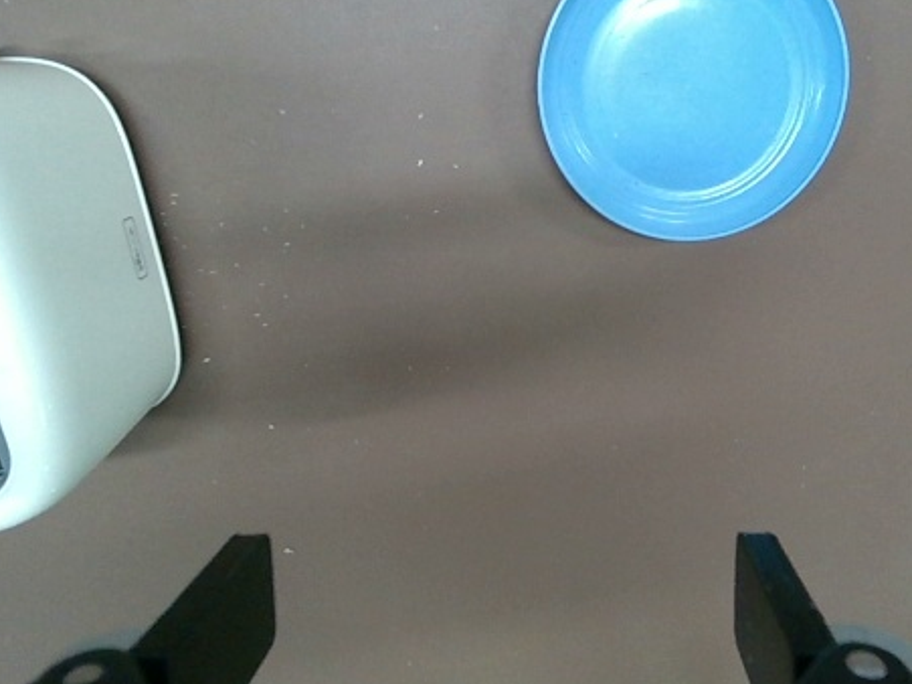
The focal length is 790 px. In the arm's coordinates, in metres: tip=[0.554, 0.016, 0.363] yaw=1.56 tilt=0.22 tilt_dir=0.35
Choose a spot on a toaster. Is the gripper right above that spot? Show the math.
Toaster: at (39, 316)
Where the gripper would land: (495, 188)
Error right in the image ≈ -0.217 m
Error up in the image ≈ -0.021 m
Image right, in the arm's axes = (cos(yaw), sin(yaw)) = (cos(1.56), sin(1.56)) = (0.011, 1.000)
Image up, in the arm's axes = (-sin(yaw), cos(yaw)) = (-1.000, 0.011)
Move = error right * image right + error up * image up = -0.217 * (0.011, 1.000) + (-0.021) * (-1.000, 0.011) = (0.019, -0.217) m
Goal = tip + move = (0.554, 0.016) + (0.019, -0.217) = (0.573, -0.201) m
Distance to move = sqrt(0.019^2 + (-0.217)^2) = 0.218 m
Lined up (within 0.02 m)? 0.218 >= 0.02, so no
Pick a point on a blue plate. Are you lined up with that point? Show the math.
Blue plate: at (692, 88)
Where the gripper would land: (495, 188)
Error right in the image ≈ 0.128 m
Error up in the image ≈ 0.061 m
Image right, in the arm's axes = (cos(yaw), sin(yaw)) = (cos(1.56), sin(1.56)) = (0.011, 1.000)
Image up, in the arm's axes = (-sin(yaw), cos(yaw)) = (-1.000, 0.011)
Move = error right * image right + error up * image up = 0.128 * (0.011, 1.000) + 0.061 * (-1.000, 0.011) = (-0.060, 0.129) m
Goal = tip + move = (0.554, 0.016) + (-0.060, 0.129) = (0.494, 0.145) m
Distance to move = sqrt((-0.060)^2 + 0.129^2) = 0.142 m
Lined up (within 0.02 m)? 0.142 >= 0.02, so no
